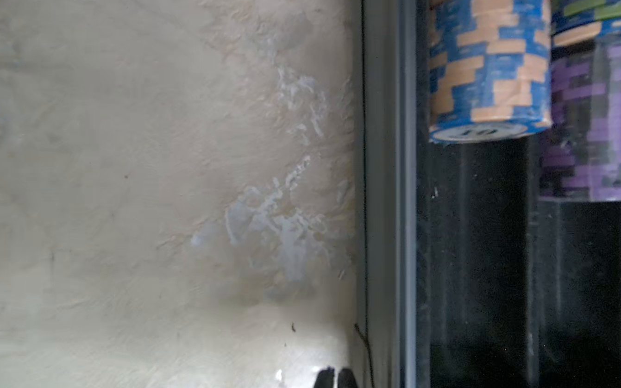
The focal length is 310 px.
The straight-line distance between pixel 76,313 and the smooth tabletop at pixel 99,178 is 4.5 centimeters.
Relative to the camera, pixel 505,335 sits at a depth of 11.6 centimeters.
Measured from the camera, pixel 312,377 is 12.2 centimeters away.
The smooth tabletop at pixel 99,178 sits 11.6 centimeters from the camera.
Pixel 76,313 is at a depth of 11.5 centimeters.
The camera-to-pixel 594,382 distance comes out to 11.0 centimeters.
